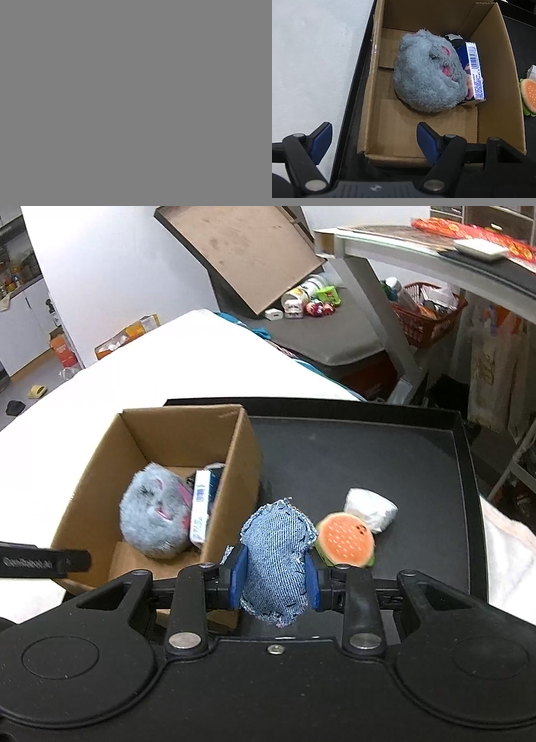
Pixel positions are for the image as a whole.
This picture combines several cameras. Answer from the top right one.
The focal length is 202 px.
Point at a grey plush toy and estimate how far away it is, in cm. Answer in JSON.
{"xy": [426, 73], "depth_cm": 19.4}
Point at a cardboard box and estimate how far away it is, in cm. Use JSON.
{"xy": [510, 70], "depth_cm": 17.9}
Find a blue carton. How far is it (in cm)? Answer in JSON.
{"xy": [475, 70], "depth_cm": 21.2}
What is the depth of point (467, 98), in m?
0.214
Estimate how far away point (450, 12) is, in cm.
24.7
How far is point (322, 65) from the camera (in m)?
0.273
